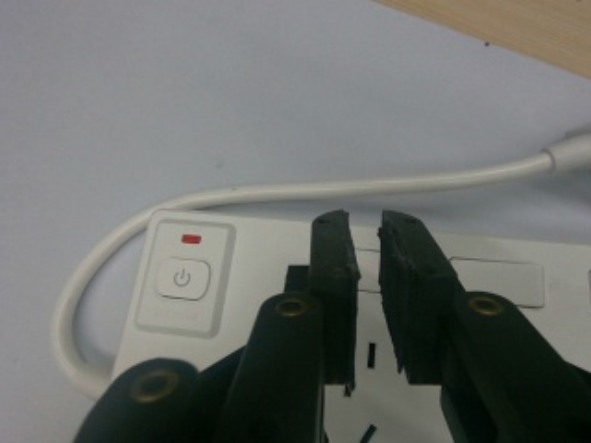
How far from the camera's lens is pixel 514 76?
0.563 ft

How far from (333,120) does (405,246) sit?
0.108 metres

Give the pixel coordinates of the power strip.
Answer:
(529, 305)

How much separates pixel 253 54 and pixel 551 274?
0.160m

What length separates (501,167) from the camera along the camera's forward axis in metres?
0.139

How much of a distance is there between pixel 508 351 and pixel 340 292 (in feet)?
0.099

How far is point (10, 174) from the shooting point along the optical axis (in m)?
0.195

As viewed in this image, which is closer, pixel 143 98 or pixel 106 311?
pixel 106 311

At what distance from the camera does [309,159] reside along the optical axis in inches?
6.87

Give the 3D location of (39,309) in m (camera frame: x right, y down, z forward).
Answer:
(-0.104, 0.036, 0.172)

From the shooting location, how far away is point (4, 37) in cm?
22.3

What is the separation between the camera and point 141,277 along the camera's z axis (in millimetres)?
143

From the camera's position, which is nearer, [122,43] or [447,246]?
[447,246]

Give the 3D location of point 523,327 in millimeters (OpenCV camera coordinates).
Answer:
(38, 18, 64)

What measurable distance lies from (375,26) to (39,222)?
0.178 meters

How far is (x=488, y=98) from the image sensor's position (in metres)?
0.170

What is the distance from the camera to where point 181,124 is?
7.47 inches

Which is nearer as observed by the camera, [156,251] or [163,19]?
[156,251]
